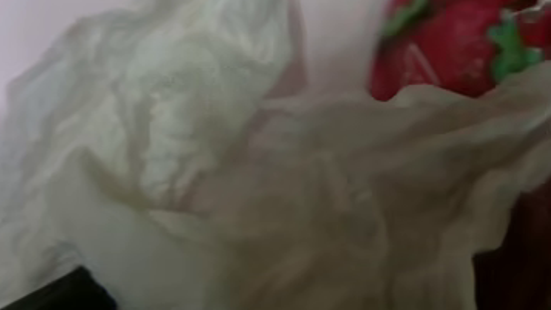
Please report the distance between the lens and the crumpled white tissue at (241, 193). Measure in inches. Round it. 4
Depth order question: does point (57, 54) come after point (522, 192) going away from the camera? yes
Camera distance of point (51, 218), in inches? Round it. 4
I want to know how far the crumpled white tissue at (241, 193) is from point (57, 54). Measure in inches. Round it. 2
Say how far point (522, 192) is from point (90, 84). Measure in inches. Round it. 3
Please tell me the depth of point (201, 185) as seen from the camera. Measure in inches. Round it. 4
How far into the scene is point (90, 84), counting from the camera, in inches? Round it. 4
